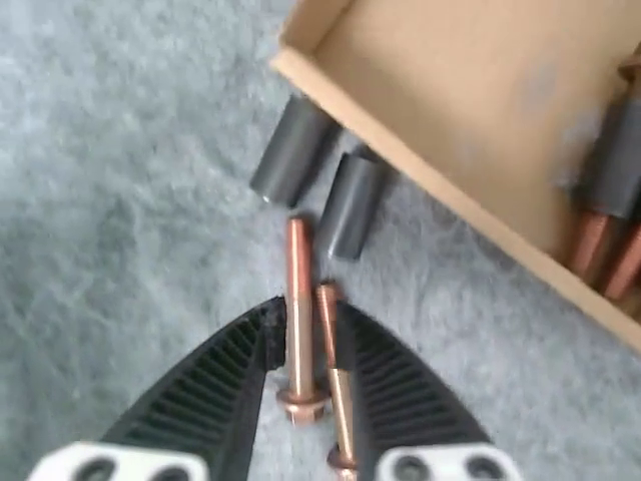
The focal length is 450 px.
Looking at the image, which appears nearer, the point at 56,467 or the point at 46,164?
the point at 56,467

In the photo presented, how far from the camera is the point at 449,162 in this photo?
16.1 cm

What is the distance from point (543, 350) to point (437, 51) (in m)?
0.12

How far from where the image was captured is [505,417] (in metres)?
0.18

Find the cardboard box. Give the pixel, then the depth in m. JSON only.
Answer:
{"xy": [471, 90], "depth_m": 0.158}

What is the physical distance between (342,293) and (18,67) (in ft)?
0.48

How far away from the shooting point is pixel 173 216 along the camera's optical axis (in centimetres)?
17.1

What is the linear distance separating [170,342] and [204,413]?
0.10m

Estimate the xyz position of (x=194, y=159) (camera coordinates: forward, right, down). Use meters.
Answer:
(0.168, -0.050, -0.030)

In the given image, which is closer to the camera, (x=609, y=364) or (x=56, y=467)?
(x=56, y=467)

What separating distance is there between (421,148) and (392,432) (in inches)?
4.14

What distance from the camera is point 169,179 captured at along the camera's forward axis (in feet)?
0.56

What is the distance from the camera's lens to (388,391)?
0.309 ft

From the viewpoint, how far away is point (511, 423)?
0.18 metres

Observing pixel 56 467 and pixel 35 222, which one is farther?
pixel 35 222

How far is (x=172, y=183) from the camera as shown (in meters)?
0.17

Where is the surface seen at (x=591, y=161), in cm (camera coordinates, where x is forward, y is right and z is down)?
(15.3, 8.8, -2.7)

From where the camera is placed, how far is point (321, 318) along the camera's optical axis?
0.561 ft
